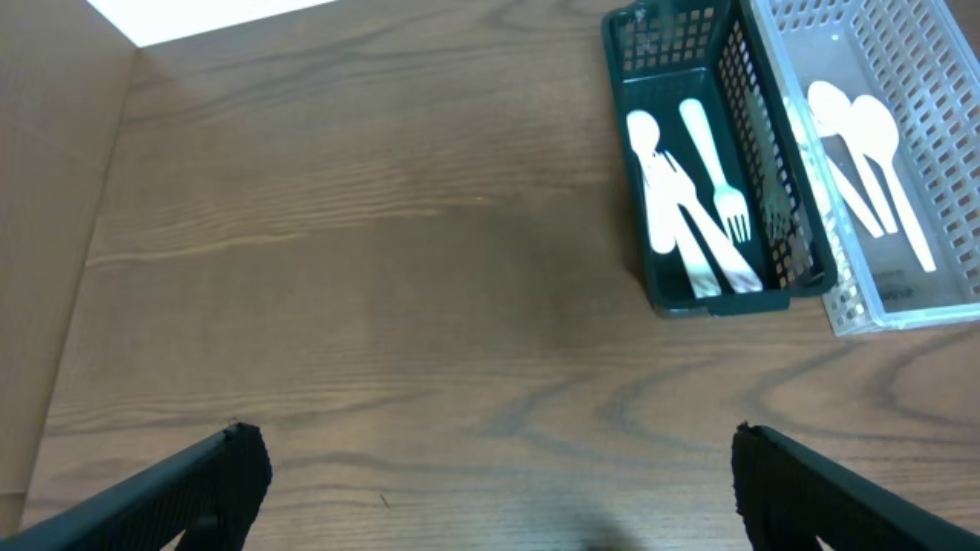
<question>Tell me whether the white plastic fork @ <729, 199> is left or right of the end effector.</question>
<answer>Right</answer>
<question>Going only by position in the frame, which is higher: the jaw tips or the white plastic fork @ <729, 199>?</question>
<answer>The white plastic fork @ <729, 199></answer>
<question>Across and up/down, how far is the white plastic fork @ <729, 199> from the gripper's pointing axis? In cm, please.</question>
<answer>Right: 21.5 cm and down: 6.4 cm</answer>
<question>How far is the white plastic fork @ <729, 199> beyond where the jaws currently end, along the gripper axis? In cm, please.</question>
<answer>~36.6 cm</answer>
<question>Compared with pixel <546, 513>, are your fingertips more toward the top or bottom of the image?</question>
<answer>Top</answer>
